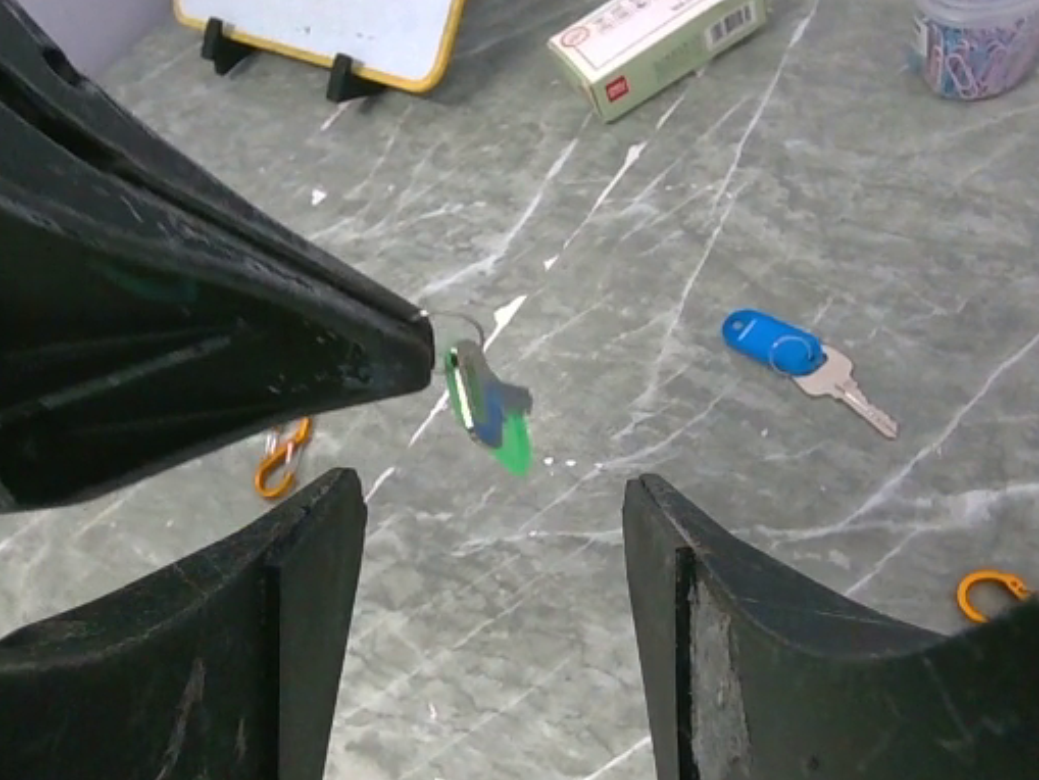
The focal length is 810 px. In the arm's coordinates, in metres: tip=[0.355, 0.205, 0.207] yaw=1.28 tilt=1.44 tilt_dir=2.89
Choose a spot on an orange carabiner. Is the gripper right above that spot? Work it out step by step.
Orange carabiner: pixel (972, 578)
Spot straight below the gripper: (674, 685)
Offset right in the image ~ 0.113 m
Offset up in the image ~ 0.030 m
Image right, in the arm's axes = (cos(yaw), sin(yaw)) = (cos(1.28), sin(1.28)) = (0.287, 0.958)
Image up, in the arm's axes = (-sin(yaw), cos(yaw)) = (-0.958, 0.287)
Move = offset right * image right + offset up * image up = 0.113 * (0.287, 0.958) + 0.030 * (-0.958, 0.287) = (0.004, 0.117) m
Target = tip + move = (0.355, 0.205) + (0.004, 0.117) = (0.359, 0.322) m
Distance to move = sqrt(0.004**2 + 0.117**2) = 0.117 m
Lined up (within 0.02 m)? 0.117 >= 0.02, so no
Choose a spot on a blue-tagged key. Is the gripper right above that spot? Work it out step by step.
Blue-tagged key: pixel (756, 333)
Spot straight below the gripper: (674, 685)
Offset right in the image ~ 0.053 m
Offset up in the image ~ 0.151 m
Image right, in the arm's axes = (cos(yaw), sin(yaw)) = (cos(1.28), sin(1.28)) = (0.287, 0.958)
Image up, in the arm's axes = (-sin(yaw), cos(yaw)) = (-0.958, 0.287)
Move = offset right * image right + offset up * image up = 0.053 * (0.287, 0.958) + 0.151 * (-0.958, 0.287) = (-0.129, 0.094) m
Target = tip + move = (0.355, 0.205) + (-0.129, 0.094) = (0.226, 0.299) m
Distance to move = sqrt((-0.129)**2 + 0.094**2) = 0.160 m
Lined up (within 0.02 m)? 0.160 >= 0.02, so no
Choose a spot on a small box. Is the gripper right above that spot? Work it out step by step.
Small box: pixel (701, 5)
Spot straight below the gripper: (674, 685)
Offset right in the image ~ 0.056 m
Offset up in the image ~ 0.348 m
Image right, in the arm's axes = (cos(yaw), sin(yaw)) = (cos(1.28), sin(1.28)) = (0.287, 0.958)
Image up, in the arm's axes = (-sin(yaw), cos(yaw)) = (-0.958, 0.287)
Move = offset right * image right + offset up * image up = 0.056 * (0.287, 0.958) + 0.348 * (-0.958, 0.287) = (-0.317, 0.154) m
Target = tip + move = (0.355, 0.205) + (-0.317, 0.154) = (0.038, 0.359) m
Distance to move = sqrt((-0.317)**2 + 0.154**2) = 0.352 m
Lined up (within 0.02 m)? 0.352 >= 0.02, so no
